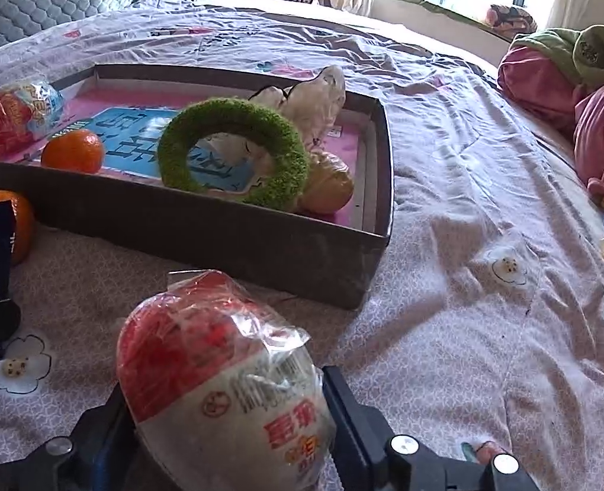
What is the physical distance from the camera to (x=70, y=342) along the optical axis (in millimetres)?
114

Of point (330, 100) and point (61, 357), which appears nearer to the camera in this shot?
point (61, 357)

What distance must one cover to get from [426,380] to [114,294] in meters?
0.130

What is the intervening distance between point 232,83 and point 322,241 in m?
0.247

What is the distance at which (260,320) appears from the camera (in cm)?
8.8

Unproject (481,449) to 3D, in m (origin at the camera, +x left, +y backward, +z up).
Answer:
(-0.069, -0.105, -0.069)

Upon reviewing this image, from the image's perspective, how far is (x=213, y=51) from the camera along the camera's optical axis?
470mm

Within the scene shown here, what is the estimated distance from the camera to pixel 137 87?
1.051 ft

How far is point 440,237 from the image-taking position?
20.1 cm

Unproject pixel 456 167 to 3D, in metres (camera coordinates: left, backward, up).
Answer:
(-0.132, -0.285, 0.067)

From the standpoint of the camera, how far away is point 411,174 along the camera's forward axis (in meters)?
0.262

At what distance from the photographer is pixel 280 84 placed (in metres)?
0.313

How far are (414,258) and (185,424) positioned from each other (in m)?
0.143

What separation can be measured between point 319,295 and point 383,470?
0.289 feet

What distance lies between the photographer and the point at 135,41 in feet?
1.541

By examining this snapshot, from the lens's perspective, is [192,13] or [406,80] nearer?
[406,80]

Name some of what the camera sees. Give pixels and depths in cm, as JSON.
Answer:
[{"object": "wrapped red-and-white egg toy", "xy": [222, 394], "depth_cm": 7.2}]

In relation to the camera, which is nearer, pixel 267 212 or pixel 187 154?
pixel 267 212
